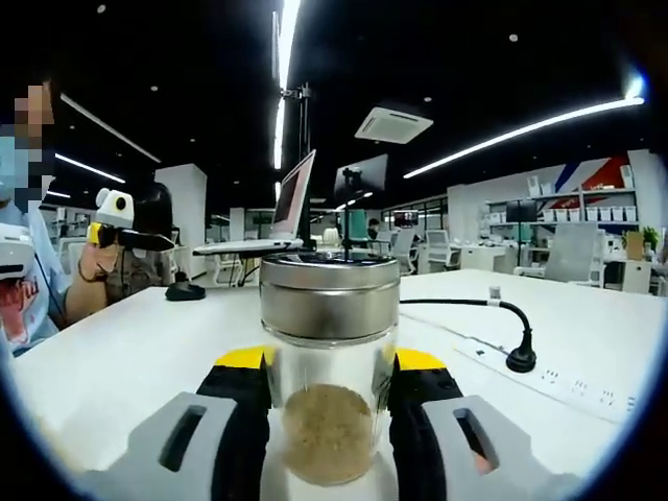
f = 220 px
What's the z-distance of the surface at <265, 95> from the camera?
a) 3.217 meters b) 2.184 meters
b
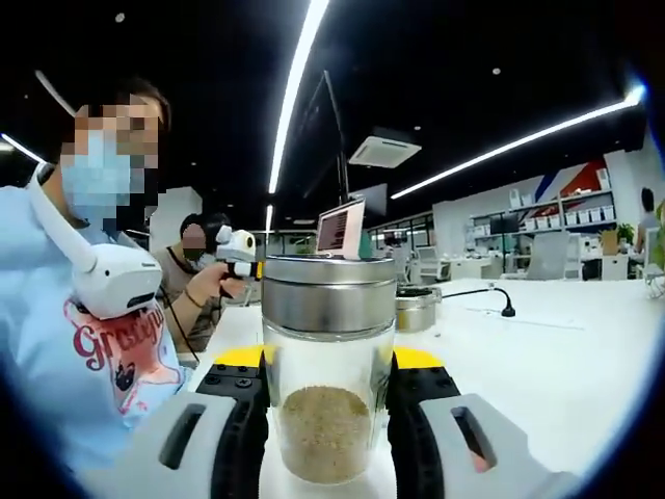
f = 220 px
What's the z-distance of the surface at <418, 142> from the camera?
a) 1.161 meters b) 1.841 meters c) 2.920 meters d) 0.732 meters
c
